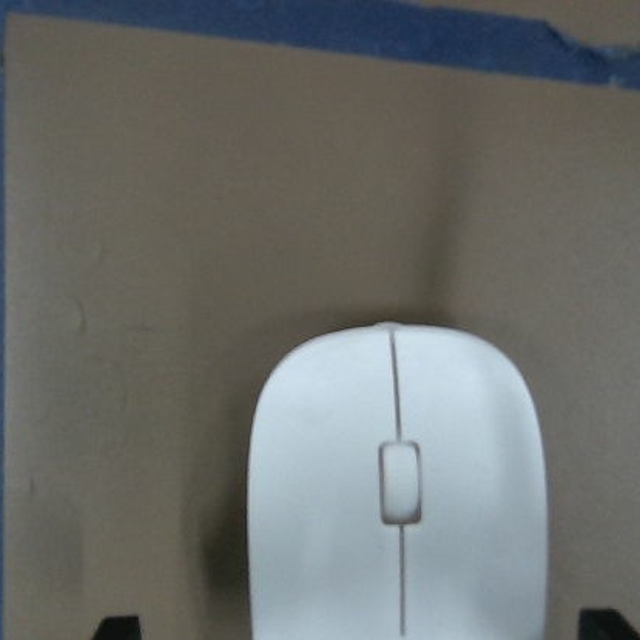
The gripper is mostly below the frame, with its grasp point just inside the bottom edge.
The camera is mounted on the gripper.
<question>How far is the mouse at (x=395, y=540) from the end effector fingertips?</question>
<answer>0.036 meters</answer>
